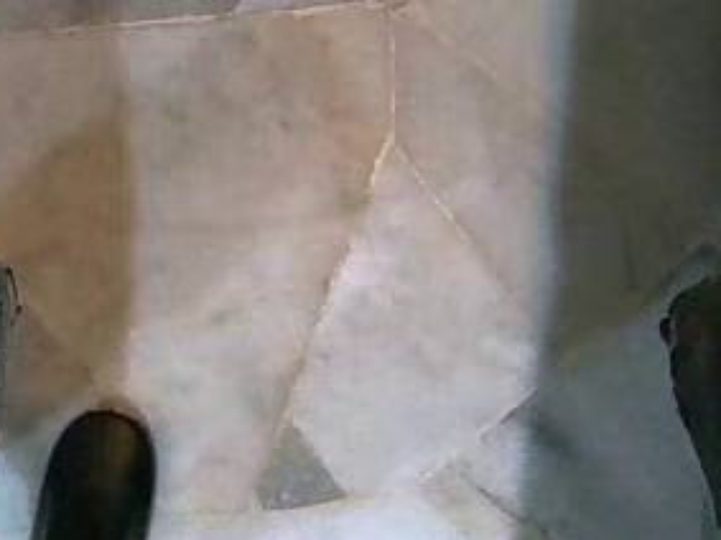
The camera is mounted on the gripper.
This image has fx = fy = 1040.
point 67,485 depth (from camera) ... 24 inches
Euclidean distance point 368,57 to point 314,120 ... 2 inches
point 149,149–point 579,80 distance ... 11 inches
